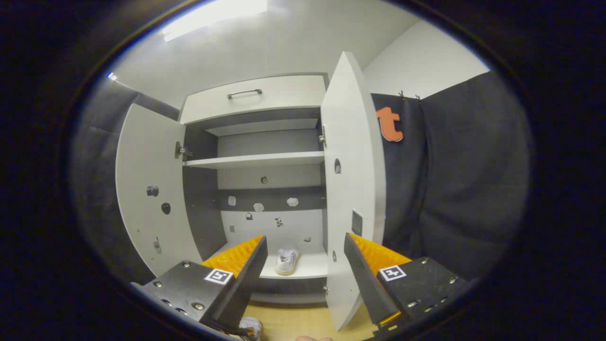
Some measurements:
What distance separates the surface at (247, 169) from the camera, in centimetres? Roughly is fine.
The surface at (247, 169) sits about 69 cm away.
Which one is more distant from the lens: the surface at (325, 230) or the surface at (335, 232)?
The surface at (325, 230) is the farther one.
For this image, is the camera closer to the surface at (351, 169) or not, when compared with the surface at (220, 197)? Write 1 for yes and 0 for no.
1
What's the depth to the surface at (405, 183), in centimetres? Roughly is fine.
The camera is 91 cm from the surface at (405, 183).
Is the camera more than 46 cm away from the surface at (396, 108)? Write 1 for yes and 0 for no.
1
